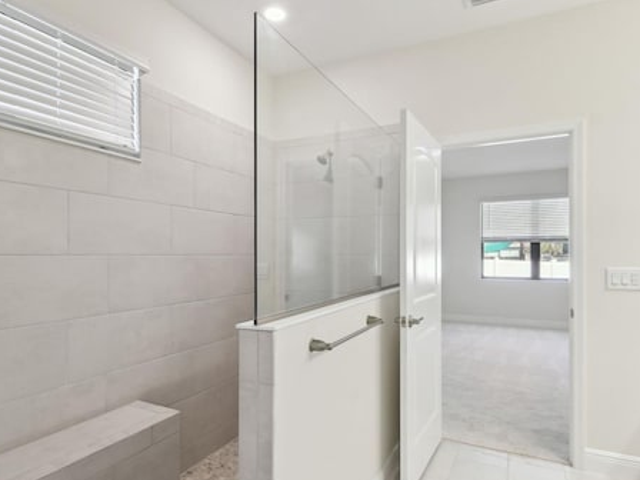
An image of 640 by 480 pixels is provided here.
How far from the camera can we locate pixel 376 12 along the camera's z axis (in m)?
2.46

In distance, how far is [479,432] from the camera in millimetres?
2765

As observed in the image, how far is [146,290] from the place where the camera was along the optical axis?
7.09 ft

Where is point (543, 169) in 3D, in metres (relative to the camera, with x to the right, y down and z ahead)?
(3.61, -1.13, 6.52)

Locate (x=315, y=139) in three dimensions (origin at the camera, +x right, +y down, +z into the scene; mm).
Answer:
(-21, -427, 1745)

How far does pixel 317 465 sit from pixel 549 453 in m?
1.82

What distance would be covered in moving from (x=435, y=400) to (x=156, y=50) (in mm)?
2643

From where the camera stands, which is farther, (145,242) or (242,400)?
(145,242)

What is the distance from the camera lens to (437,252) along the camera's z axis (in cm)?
264

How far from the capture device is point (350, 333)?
1.74 meters

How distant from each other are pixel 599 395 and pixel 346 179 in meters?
1.93

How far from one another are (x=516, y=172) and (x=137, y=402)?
6.58m

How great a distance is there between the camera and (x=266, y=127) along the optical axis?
1.42 metres

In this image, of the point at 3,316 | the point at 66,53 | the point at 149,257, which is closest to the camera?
the point at 3,316

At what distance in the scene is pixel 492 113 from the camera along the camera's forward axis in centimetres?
259

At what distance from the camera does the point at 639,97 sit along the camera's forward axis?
2246mm

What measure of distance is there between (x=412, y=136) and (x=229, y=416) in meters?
2.13

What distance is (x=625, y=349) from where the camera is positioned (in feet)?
7.33

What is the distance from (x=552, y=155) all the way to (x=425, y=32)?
3.89 m

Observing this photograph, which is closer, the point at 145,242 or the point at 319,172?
the point at 319,172

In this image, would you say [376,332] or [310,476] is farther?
[376,332]

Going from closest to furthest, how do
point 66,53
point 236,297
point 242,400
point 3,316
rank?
point 242,400, point 3,316, point 66,53, point 236,297

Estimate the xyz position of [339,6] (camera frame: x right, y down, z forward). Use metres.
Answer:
(0.11, -1.35, 2.41)
